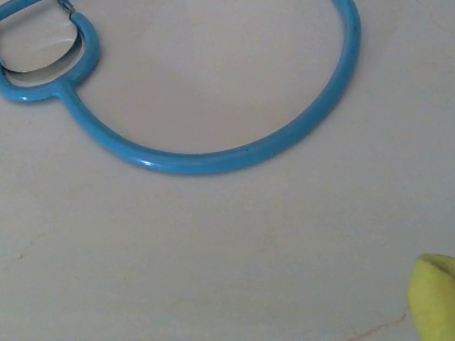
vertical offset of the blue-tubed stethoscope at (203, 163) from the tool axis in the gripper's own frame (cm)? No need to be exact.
down by 3 centimeters

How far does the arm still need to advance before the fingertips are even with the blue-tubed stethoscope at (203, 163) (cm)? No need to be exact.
9 centimeters

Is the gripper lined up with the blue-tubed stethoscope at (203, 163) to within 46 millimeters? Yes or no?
yes

